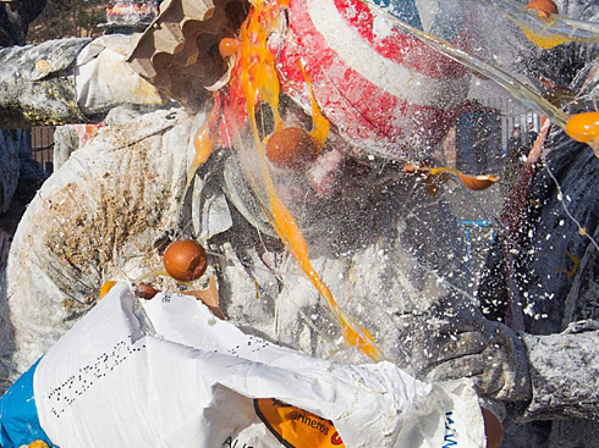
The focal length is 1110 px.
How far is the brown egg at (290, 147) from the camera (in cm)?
167.8
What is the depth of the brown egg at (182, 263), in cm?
184.3
